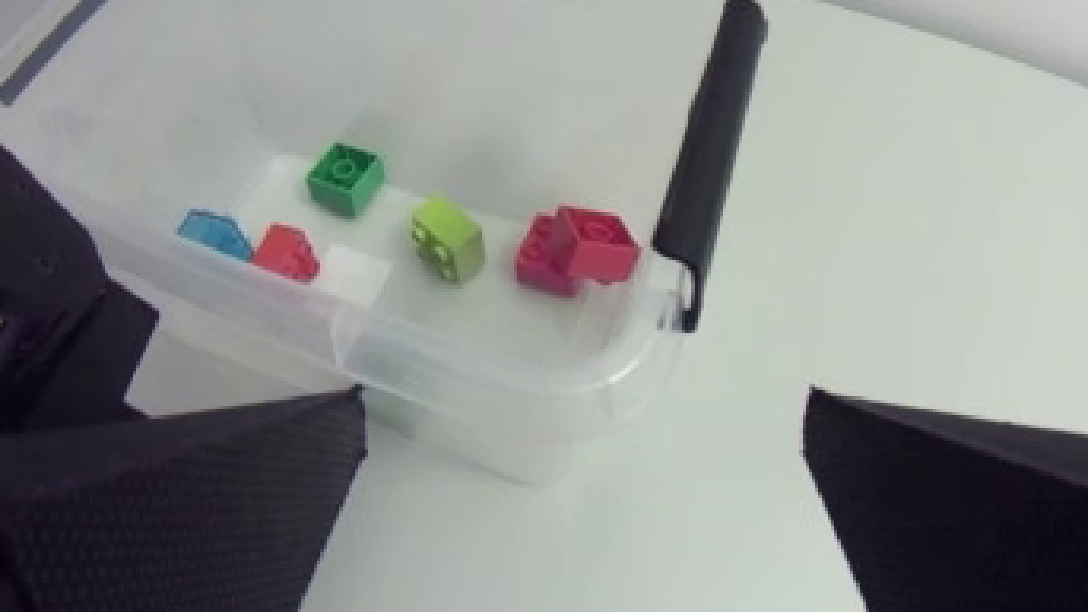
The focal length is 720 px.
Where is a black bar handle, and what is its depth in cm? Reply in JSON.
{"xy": [696, 195], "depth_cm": 18.2}
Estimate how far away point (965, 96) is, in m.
0.471
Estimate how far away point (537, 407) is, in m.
0.161
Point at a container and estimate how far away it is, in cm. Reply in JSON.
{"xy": [512, 42], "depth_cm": 29.9}
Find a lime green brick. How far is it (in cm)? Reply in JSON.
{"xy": [442, 226], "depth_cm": 34.7}
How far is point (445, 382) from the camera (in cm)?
16.4
